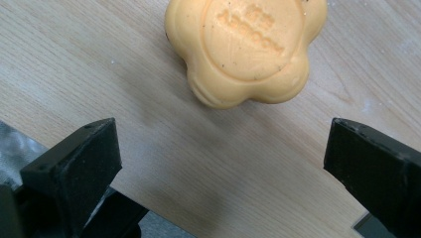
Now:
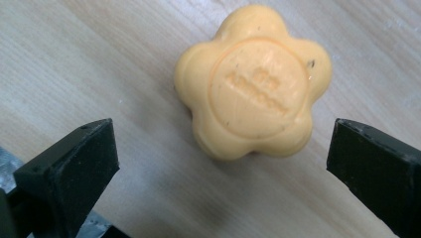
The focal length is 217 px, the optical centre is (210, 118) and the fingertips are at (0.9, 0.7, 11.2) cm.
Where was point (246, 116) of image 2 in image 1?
[241, 57]
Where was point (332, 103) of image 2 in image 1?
[328, 54]
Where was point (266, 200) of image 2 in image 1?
[266, 156]
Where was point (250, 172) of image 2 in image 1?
[249, 127]
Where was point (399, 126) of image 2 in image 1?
[396, 74]
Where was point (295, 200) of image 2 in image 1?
[295, 155]
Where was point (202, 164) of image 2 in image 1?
[200, 122]
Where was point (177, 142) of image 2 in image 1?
[173, 101]
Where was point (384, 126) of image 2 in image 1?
[381, 75]
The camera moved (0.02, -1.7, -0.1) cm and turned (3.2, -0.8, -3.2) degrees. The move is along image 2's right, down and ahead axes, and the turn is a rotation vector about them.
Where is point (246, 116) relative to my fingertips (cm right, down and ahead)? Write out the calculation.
Match in image 1: (241, 57)
Lens distortion: small
Corrected for the turn = (241, 57) rotated by (-3.2, 0.8, 3.2) degrees = (247, 72)
Disparity in y = 72 - 116 = -44 px
Pixels from centre = 72 - 118 = -46 px
Depth = (focal length * move down - pixels from centre * move ahead) / disparity = (217 * (-1.7) - (-46) * (-0.1)) / (-44) = (-368.9 - 4.6) / (-44) = -373.5 / (-44) = 8.5 cm
Right of the camera = (x - centre x) * depth / focal length = (246 - 210) * 8.5 / 217 = 1.4 cm
Down from the camera = (y - centre y) * depth / focal length = (116 - 118) * 8.5 / 217 = -0.1 cm
From the fingertips = (right, down, depth) - fingertips = (1.4, -0.1, 8.5) - (0.9, 0.7, 11.2) = (0.5, -0.8, -2.7) cm
Between the fingers? maybe
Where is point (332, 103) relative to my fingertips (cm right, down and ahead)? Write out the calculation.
Match in image 1: (328, 54)
Lens distortion: small
Corrected for the turn = (328, 54) rotated by (-3.2, 0.8, 3.2) degrees = (333, 73)
Disparity in y = 73 - 103 = -30 px
Pixels from centre = 73 - 118 = -45 px
Depth = (focal length * move down - pixels from centre * move ahead) / disparity = (217 * (-1.7) - (-45) * (-0.1)) / (-30) = (-368.9 - 4.5) / (-30) = -373.4 / (-30) = 12.4 cm
Right of the camera = (x - centre x) * depth / focal length = (332 - 210) * 12.4 / 217 = 7.0 cm
Down from the camera = (y - centre y) * depth / focal length = (103 - 118) * 12.4 / 217 = -0.9 cm
From the fingertips = (right, down, depth) - fingertips = (7.0, -0.9, 12.4) - (0.9, 0.7, 11.2) = (6.1, -1.6, 1.2) cm
Between the fingers? no
